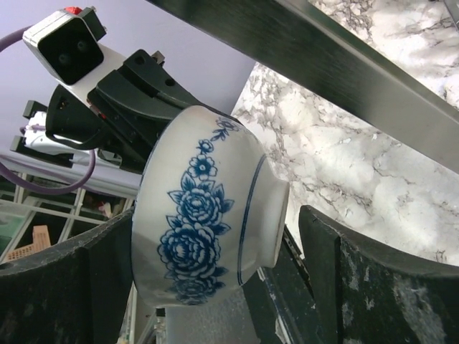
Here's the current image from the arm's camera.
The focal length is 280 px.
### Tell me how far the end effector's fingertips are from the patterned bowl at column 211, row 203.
31 millimeters

